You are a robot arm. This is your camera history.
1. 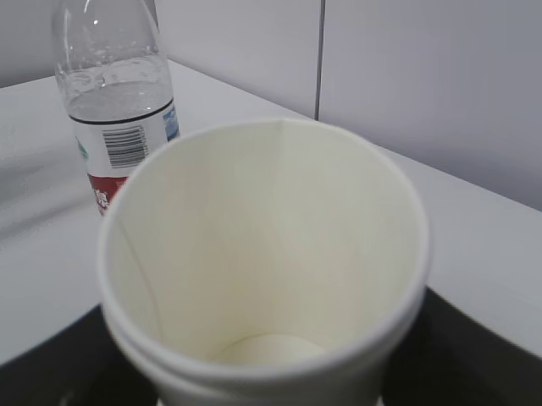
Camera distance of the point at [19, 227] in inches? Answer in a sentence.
I'd say 14.4 inches.
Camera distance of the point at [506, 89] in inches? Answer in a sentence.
I'd say 13.8 inches.
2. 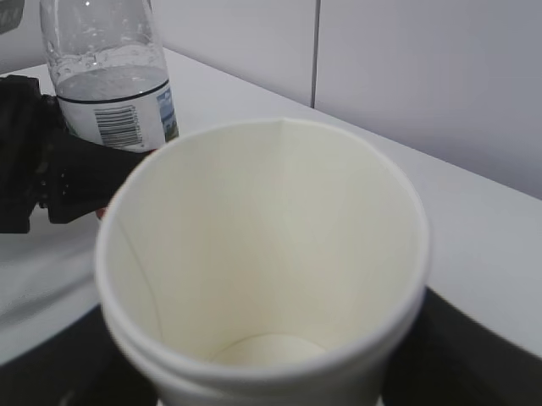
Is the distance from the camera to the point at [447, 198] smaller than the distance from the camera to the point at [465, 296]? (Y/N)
N
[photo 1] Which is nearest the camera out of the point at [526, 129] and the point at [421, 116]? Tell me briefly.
the point at [526, 129]
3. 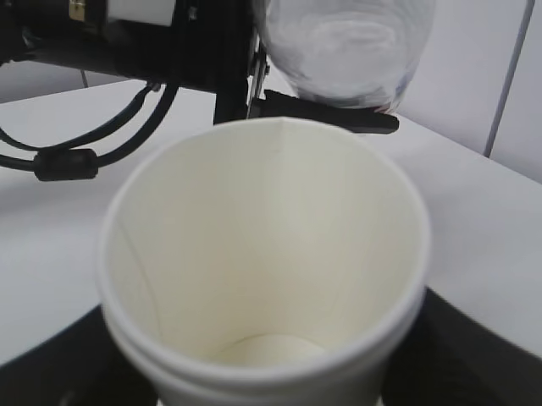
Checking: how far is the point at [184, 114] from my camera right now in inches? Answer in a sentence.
I'd estimate 20.7 inches.
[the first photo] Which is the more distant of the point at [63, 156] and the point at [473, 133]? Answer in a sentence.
The point at [63, 156] is further.
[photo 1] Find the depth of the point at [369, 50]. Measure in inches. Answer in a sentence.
That's 17.0 inches.
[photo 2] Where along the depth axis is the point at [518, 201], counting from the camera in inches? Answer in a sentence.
It's roughly 13.4 inches from the lens.
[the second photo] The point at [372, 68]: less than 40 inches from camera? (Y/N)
Y
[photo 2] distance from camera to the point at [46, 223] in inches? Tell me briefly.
Depth: 13.8 inches.
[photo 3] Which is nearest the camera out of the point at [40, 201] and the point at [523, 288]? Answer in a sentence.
The point at [523, 288] is closer to the camera.
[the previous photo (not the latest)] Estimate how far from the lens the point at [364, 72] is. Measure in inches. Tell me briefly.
About 17.7 inches from the camera.
